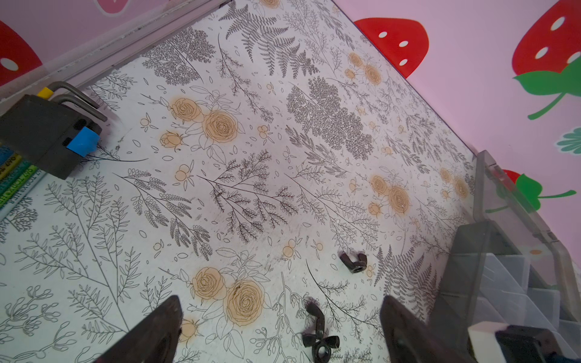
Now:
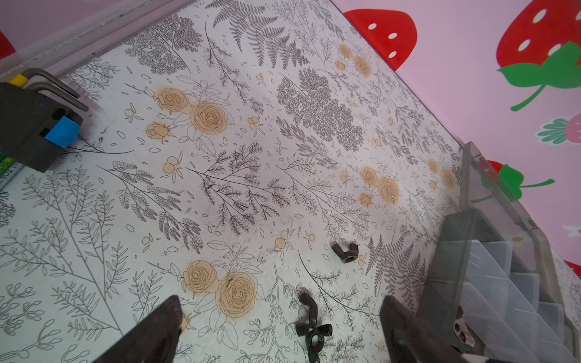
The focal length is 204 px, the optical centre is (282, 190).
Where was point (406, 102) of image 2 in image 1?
[417, 110]
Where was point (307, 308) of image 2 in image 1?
[314, 318]
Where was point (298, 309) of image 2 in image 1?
[305, 318]
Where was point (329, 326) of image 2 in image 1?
[337, 337]
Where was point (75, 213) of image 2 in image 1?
[92, 219]
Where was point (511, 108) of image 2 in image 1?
[528, 116]
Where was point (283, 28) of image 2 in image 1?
[293, 38]
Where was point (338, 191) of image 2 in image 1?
[346, 200]
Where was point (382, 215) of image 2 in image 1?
[391, 225]
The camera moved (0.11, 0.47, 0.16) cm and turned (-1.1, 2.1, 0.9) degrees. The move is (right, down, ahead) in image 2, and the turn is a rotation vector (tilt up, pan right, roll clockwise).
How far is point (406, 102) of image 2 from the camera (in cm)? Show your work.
In image 1: (417, 110)
Lens distortion: small, but non-square pixels can throw off triangulation
Depth by eye ≈ 40.8 cm
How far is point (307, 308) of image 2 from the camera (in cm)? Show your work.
In image 1: (314, 318)
Lens distortion: small, but non-square pixels can throw off triangulation
Depth by eye ≈ 22.9 cm
